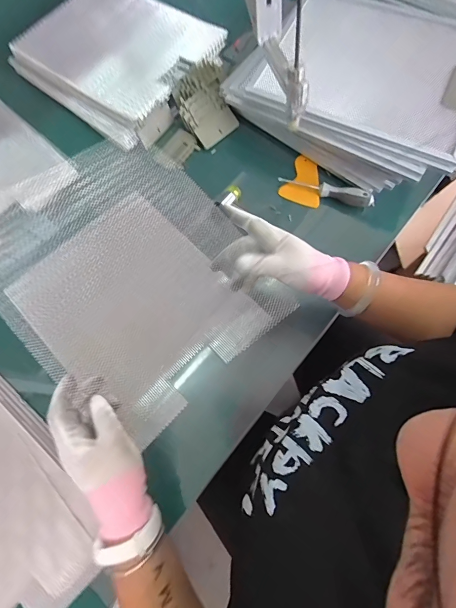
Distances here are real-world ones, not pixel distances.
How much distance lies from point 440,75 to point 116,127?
0.616 meters

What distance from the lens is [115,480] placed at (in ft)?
1.147

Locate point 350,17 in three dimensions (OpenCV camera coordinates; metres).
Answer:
(0.227, -0.536, 0.629)

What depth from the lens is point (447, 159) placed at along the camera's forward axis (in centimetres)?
50.9

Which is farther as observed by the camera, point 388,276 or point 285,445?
point 388,276

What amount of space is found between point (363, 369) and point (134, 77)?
62.5cm

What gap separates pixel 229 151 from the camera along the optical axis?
0.702m

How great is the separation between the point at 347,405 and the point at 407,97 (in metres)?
0.698

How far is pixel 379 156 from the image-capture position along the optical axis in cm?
53.5

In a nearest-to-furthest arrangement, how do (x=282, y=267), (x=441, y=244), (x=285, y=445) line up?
(x=285, y=445)
(x=282, y=267)
(x=441, y=244)

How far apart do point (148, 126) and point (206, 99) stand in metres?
0.119

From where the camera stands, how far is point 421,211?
0.954 metres

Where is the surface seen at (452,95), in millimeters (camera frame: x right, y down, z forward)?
(359, -337, 562)

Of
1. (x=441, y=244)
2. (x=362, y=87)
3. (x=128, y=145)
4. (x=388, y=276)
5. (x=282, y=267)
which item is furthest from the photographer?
(x=441, y=244)

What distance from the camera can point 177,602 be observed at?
0.357 m

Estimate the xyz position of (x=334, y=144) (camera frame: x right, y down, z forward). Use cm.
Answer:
(16.8, -25.6, 55.0)

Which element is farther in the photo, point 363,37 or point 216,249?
point 363,37

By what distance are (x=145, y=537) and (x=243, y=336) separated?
280 mm

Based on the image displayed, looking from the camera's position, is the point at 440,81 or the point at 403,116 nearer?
the point at 440,81

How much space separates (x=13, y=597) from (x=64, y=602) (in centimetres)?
6.1

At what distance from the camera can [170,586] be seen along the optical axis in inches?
14.20

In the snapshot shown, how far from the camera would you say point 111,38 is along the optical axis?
0.671 meters

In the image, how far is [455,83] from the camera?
1.801ft
